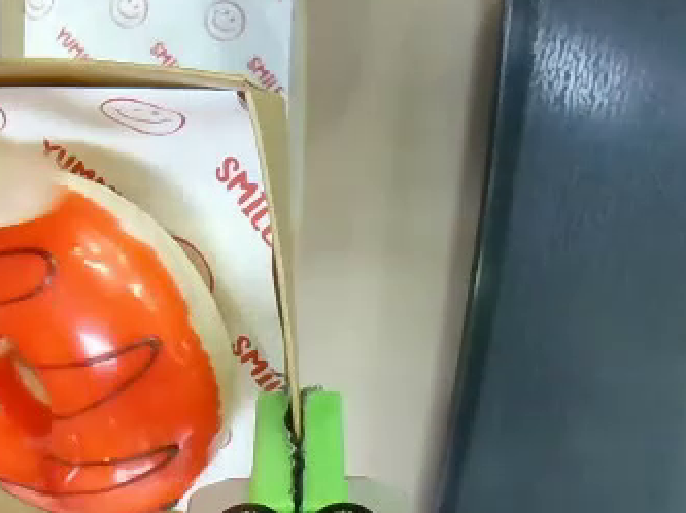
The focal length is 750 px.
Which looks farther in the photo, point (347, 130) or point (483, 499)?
point (483, 499)

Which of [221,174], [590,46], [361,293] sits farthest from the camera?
[361,293]

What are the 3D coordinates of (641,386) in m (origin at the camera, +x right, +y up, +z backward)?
(0.158, -0.068, -0.370)

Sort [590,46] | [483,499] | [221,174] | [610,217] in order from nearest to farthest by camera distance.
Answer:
[221,174] < [590,46] < [610,217] < [483,499]

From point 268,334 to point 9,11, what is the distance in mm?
229

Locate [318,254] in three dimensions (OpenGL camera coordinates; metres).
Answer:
(-0.012, 0.001, -0.357)

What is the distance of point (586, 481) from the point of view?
39.8cm

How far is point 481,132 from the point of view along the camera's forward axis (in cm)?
32.9

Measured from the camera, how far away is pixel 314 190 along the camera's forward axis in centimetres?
34.4

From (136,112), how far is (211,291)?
0.041 m

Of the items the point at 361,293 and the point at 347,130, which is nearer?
the point at 347,130

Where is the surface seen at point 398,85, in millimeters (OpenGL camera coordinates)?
(25, 75, -322)

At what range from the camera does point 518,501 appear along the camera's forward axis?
0.406 metres

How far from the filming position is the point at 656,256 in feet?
1.116

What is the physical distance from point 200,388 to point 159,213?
0.123 ft

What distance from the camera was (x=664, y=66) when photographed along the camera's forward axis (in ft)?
1.002

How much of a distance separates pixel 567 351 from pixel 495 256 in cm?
6.8

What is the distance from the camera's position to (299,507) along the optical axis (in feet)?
0.376

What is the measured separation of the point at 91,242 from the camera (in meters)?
0.139

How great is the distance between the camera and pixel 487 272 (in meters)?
0.339

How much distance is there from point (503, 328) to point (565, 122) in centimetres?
10.4

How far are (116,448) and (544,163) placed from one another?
9.32 inches

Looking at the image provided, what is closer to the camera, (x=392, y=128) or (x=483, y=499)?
(x=392, y=128)
